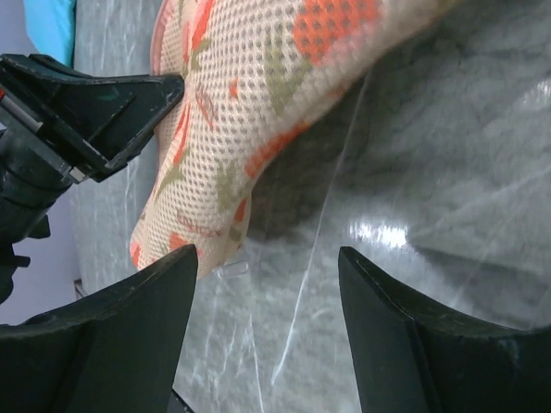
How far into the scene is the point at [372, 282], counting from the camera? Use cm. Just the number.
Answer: 10.1
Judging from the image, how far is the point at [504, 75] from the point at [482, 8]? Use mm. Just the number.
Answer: 24
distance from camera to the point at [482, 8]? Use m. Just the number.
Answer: 0.119
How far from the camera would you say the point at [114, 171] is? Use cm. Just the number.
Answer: 28.2
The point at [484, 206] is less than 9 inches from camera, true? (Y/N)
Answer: Y
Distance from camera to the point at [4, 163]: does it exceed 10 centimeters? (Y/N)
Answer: Y
